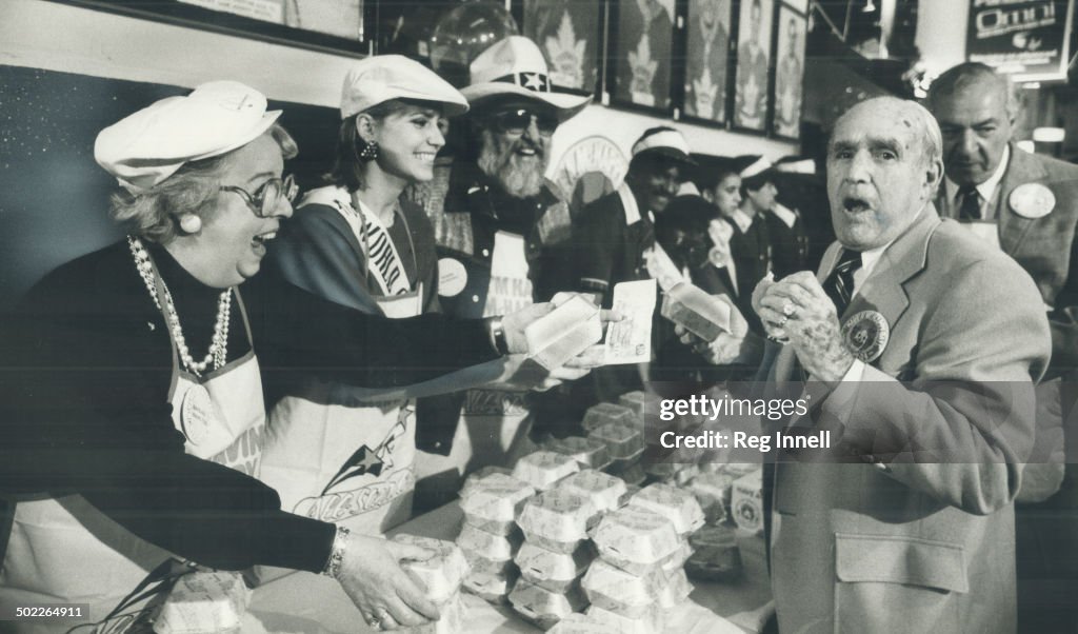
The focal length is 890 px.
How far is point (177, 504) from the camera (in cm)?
147.2
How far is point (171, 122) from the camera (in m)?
1.402
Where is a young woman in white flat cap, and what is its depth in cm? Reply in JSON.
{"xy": [372, 278], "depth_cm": 161.3}
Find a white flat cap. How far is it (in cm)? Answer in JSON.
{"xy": [182, 133], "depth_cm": 140.4}
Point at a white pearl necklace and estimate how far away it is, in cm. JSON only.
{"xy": [175, 318], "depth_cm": 145.0}
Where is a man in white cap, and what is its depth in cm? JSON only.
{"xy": [496, 236], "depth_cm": 169.2}
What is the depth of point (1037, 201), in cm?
156.7
